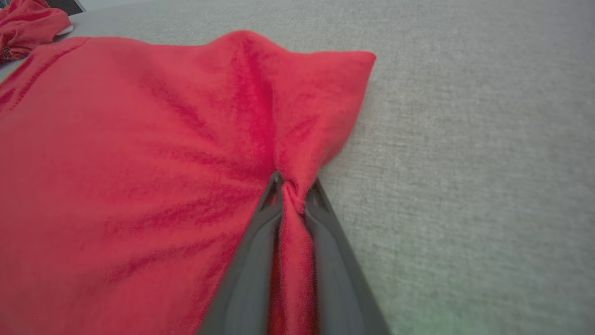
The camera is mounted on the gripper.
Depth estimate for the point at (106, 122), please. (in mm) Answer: 109mm
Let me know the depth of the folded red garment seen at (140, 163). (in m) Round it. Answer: 0.10m
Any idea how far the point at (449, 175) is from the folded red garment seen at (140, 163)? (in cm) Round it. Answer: 13cm
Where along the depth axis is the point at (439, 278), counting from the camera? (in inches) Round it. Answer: 3in
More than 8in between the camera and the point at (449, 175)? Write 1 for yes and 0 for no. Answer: 0
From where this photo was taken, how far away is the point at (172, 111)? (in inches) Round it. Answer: 4in
